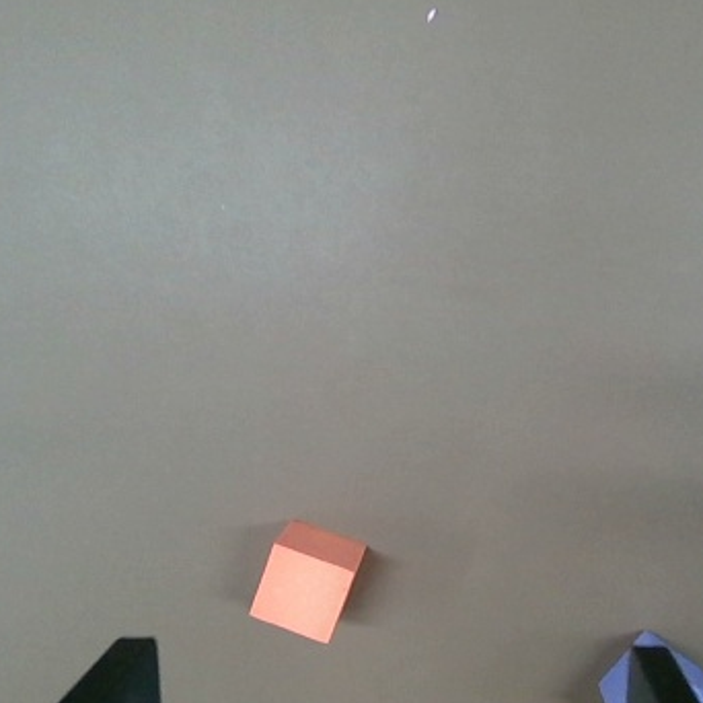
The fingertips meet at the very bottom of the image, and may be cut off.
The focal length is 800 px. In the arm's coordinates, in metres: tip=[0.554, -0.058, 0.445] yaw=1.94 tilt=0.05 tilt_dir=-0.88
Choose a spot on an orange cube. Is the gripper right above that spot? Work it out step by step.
Orange cube: at (311, 566)
Spot straight below the gripper: (458, 405)
Offset right in the image ≈ -0.106 m
Offset up in the image ≈ -0.109 m
Image right, in the arm's axes = (cos(yaw), sin(yaw)) = (cos(1.94), sin(1.94)) = (-0.361, 0.933)
Image up, in the arm's axes = (-sin(yaw), cos(yaw)) = (-0.933, -0.361)
Move = offset right × image right + offset up × image up = -0.106 × (-0.361, 0.933) + (-0.109) × (-0.933, -0.361) = (0.140, -0.060) m
New position = tip + move = (0.554, -0.058) + (0.140, -0.060) = (0.694, -0.118) m
Distance to move = √(0.140² + (-0.060)²) = 0.152 m
Lined up (within 0.02 m)? 0.152 ≥ 0.02, so no
